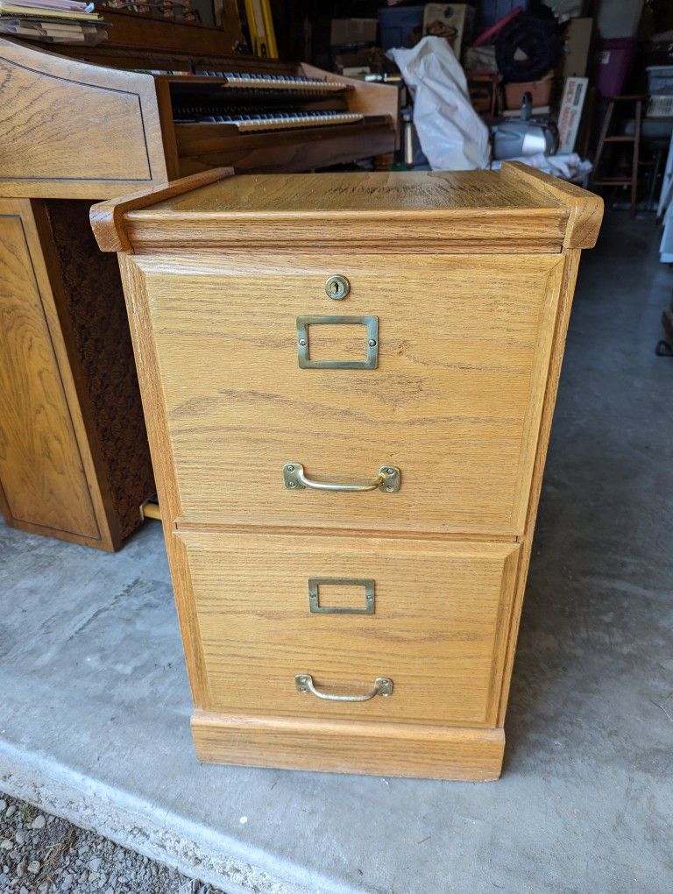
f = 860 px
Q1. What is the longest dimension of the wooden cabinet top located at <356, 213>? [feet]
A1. 1.6 feet

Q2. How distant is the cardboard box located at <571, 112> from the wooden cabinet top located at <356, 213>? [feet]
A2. 9.9 feet

